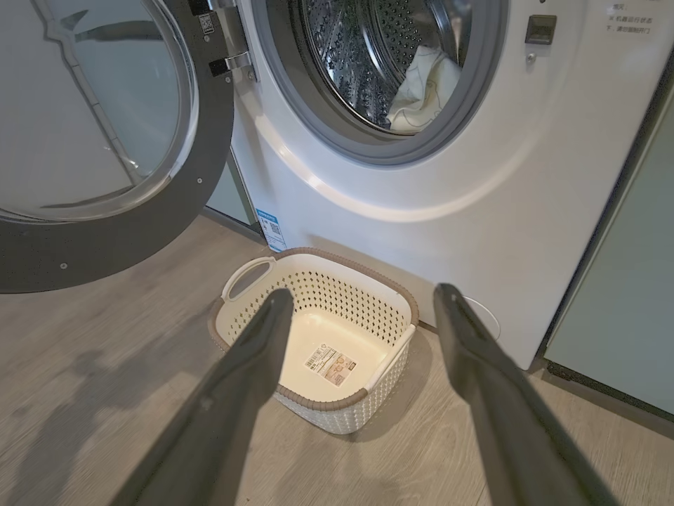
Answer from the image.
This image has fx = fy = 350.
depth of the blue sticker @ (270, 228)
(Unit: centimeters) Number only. 77.8
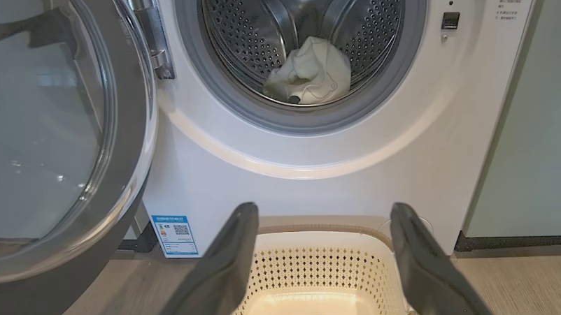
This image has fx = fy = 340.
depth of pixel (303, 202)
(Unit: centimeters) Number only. 63.2
